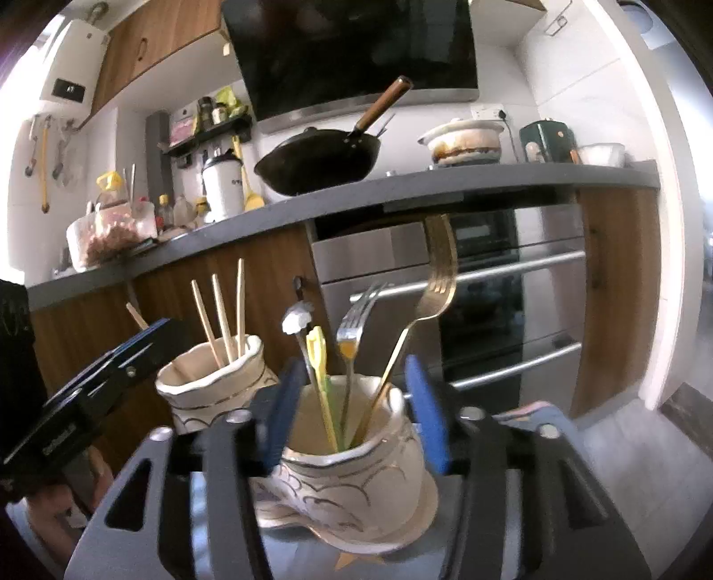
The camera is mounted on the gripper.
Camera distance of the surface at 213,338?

The surface at 213,338 sits about 19.7 centimetres away.

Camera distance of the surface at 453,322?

The surface at 453,322 sits about 50.7 centimetres away.

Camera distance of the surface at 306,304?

The surface at 306,304 sits about 20.3 centimetres away.

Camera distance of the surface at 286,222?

The surface at 286,222 sits about 44.5 centimetres away.

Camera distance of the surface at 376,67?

The surface at 376,67 sits about 75.9 centimetres away.

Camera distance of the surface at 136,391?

The surface at 136,391 sits about 45.6 centimetres away.

